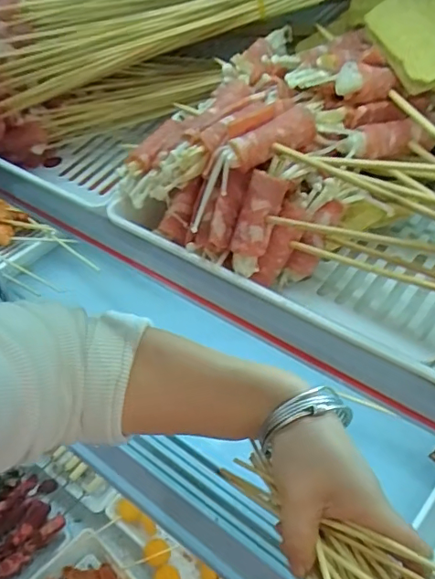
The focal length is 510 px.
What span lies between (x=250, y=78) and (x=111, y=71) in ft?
0.427

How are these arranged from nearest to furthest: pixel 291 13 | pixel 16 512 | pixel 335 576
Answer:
pixel 335 576 < pixel 291 13 < pixel 16 512

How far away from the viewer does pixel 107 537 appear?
0.721 m

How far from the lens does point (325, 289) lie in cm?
31.6

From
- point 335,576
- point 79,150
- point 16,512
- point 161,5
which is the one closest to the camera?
point 335,576

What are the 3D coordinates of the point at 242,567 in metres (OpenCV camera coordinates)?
(0.022, 0.240, 0.423)

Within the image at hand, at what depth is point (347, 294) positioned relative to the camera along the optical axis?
0.312 meters

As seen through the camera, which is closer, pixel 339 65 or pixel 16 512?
pixel 339 65

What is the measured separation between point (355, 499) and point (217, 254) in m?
0.162

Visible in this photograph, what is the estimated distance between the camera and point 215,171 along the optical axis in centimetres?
27.2

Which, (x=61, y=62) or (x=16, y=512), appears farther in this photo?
(x=16, y=512)

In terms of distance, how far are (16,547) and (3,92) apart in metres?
0.606

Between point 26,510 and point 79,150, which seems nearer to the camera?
point 79,150

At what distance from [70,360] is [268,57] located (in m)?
0.225

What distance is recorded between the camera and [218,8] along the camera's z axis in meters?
0.354

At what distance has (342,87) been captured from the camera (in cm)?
28.4

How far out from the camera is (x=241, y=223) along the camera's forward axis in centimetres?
28.1

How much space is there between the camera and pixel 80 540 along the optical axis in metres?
0.693

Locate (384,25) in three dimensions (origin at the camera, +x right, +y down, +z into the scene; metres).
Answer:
(0.085, -0.135, 0.280)

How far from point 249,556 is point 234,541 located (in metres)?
0.017

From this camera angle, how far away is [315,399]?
328 millimetres

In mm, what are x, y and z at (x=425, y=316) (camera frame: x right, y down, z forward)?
(118, 16, 297)

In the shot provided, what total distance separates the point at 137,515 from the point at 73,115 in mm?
544
